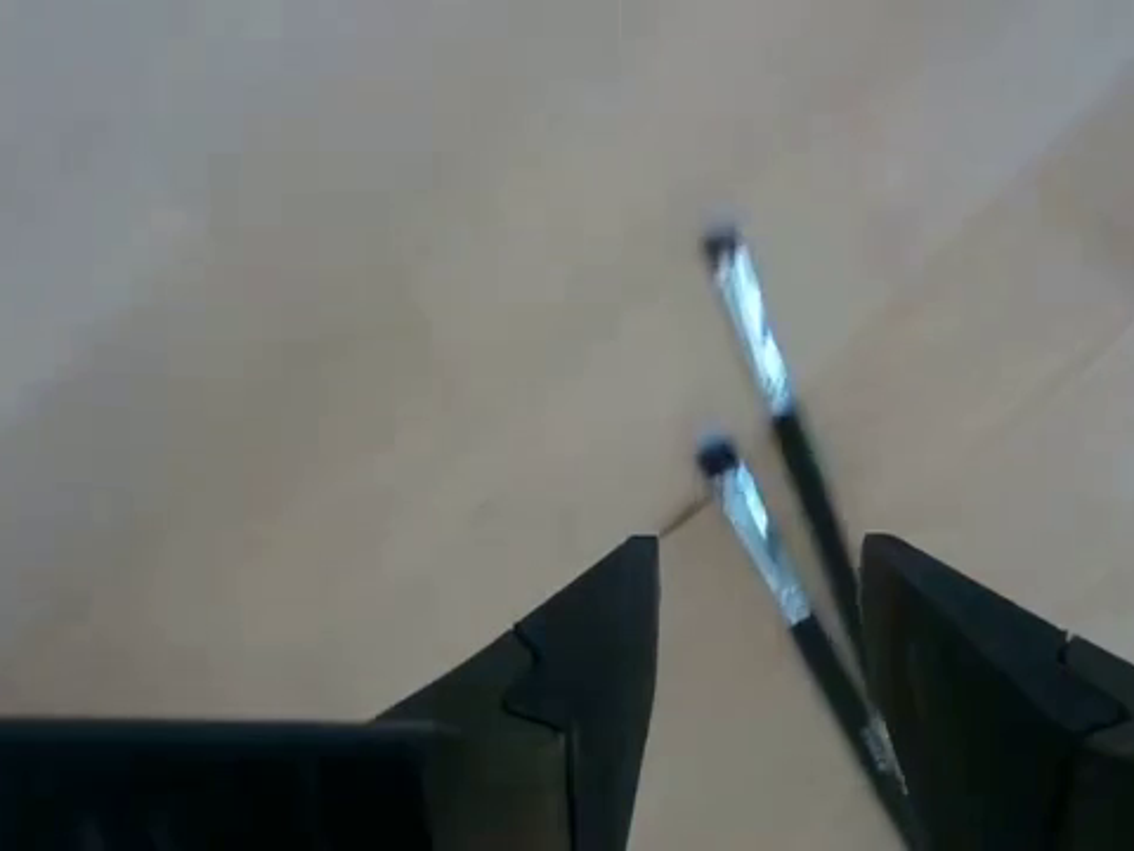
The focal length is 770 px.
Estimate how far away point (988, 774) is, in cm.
6.9
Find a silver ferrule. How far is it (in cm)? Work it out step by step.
Location: (735, 485)
Endpoints: (727, 470), (797, 623)
Span in the image = √((797 - 727)² + (623 - 470)²) = 168 px
True span ≈ 4.2 cm
Distance = focal length × true span / span in the image = 770 × 4.2 / 168 = 19.2 cm
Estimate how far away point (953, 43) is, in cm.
19.8
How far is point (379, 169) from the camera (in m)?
0.20
